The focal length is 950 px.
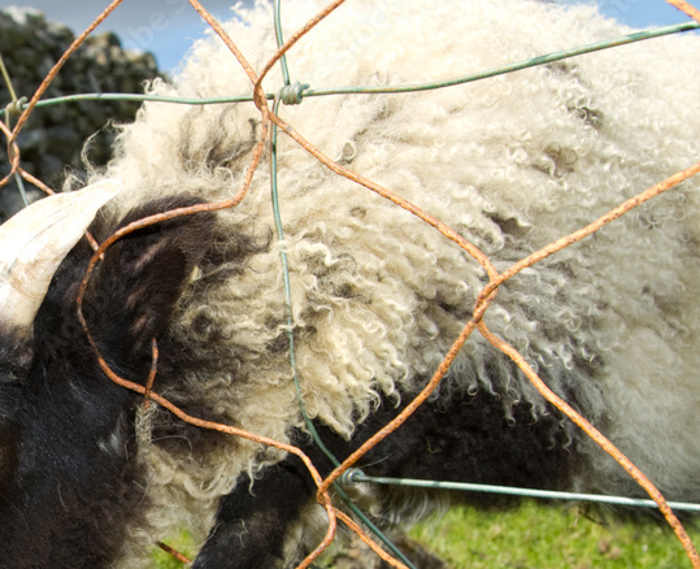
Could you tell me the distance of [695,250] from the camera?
2114 millimetres

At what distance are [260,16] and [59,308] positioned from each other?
0.92m

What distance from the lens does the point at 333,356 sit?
1.89 m

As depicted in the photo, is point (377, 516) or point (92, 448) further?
point (377, 516)

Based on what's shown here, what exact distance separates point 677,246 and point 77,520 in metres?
1.37

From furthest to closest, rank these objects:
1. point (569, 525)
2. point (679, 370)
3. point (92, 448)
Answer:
1. point (569, 525)
2. point (679, 370)
3. point (92, 448)

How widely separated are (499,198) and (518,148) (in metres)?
0.11

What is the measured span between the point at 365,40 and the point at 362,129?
237mm

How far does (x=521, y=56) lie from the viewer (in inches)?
84.4

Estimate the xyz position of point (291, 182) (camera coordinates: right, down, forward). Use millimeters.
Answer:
(-123, -209, 1980)

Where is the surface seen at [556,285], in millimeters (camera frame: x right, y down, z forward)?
(416, 5, 2001)

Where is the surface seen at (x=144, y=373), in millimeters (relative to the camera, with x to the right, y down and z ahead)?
(-417, 180, 1888)

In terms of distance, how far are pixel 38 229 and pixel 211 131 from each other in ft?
1.68

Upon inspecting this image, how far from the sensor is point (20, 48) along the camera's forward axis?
14789 millimetres

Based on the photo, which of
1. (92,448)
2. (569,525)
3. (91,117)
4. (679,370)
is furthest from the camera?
(91,117)

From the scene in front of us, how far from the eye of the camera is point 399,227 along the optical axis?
195cm

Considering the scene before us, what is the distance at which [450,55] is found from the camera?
210cm

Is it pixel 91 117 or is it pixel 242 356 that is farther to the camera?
pixel 91 117

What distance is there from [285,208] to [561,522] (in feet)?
8.93

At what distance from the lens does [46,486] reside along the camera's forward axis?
1.76 metres

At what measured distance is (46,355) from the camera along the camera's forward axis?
1766 mm

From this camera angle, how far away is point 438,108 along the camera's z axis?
2050 millimetres
